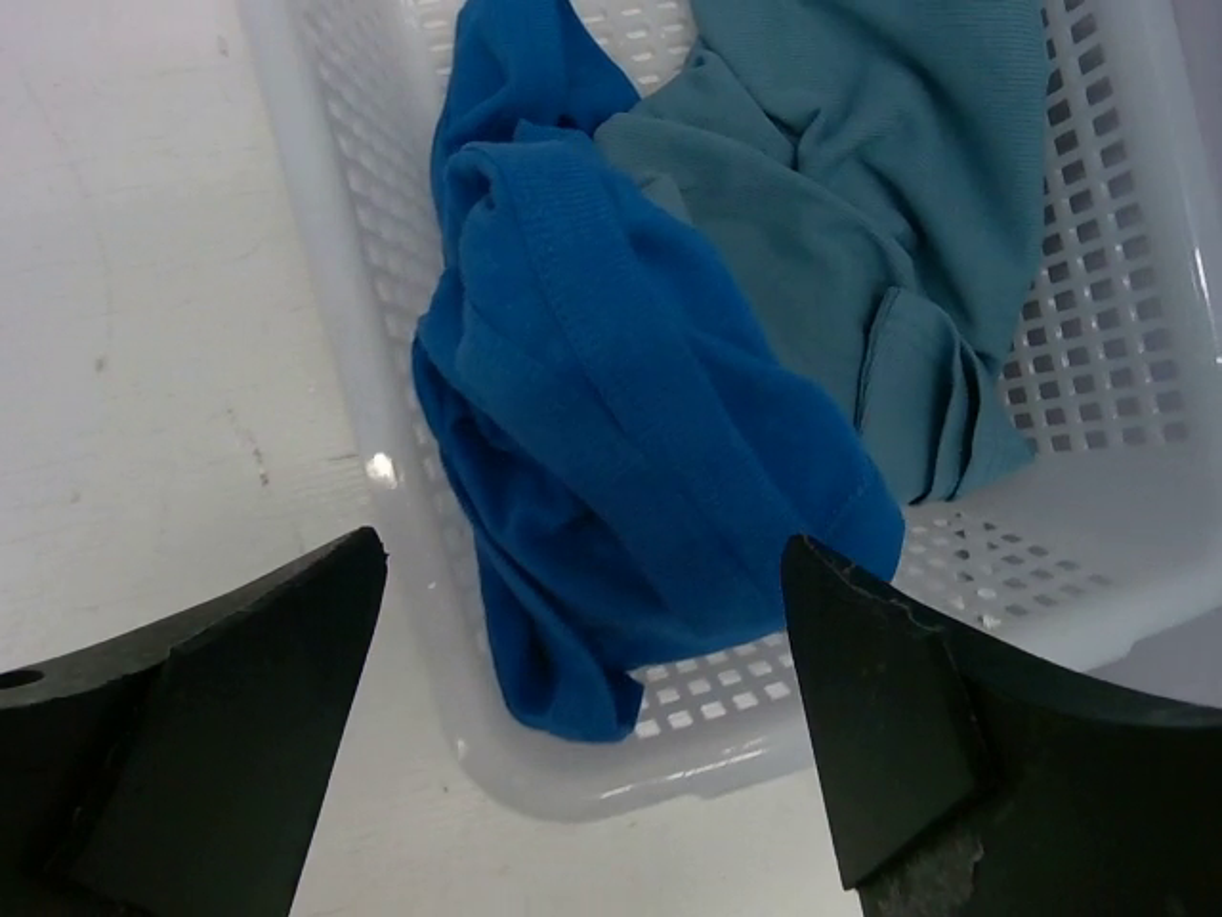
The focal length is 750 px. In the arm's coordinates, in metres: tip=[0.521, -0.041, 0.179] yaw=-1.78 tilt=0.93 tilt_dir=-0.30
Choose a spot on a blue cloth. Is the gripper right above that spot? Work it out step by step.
Blue cloth: at (634, 453)
Where the gripper would land: (564, 539)
Gap right in the image ≈ 0.015 m
Gap up in the image ≈ 0.022 m
Image right, in the arm's axes = (cos(yaw), sin(yaw)) = (cos(-1.78), sin(-1.78)) = (-0.208, -0.978)
Image up, in the arm's axes = (-sin(yaw), cos(yaw)) = (0.978, -0.208)
Move = gap right × image right + gap up × image up = 0.015 × (-0.208, -0.978) + 0.022 × (0.978, -0.208) = (0.018, -0.019) m
Target = tip + move = (0.521, -0.041) + (0.018, -0.019) = (0.539, -0.060) m
Distance to move = √(0.018² + (-0.019)²) = 0.026 m
Lined up (within 0.02 m)? 0.026 ≥ 0.02, so no
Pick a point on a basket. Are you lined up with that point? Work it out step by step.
Basket: at (1083, 554)
Where the gripper would land: (564, 539)
Gap right in the image ≈ 0.176 m
Gap up in the image ≈ -0.007 m
Image right, in the arm's axes = (cos(yaw), sin(yaw)) = (cos(-1.78), sin(-1.78)) = (-0.208, -0.978)
Image up, in the arm's axes = (-sin(yaw), cos(yaw)) = (0.978, -0.208)
Move = gap right × image right + gap up × image up = 0.176 × (-0.208, -0.978) + (-0.007) × (0.978, -0.208) = (-0.043, -0.171) m
Target = tip + move = (0.521, -0.041) + (-0.043, -0.171) = (0.478, -0.212) m
Distance to move = √((-0.043)² + (-0.171)²) = 0.176 m
Lined up (within 0.02 m)? 0.176 ≥ 0.02, so no
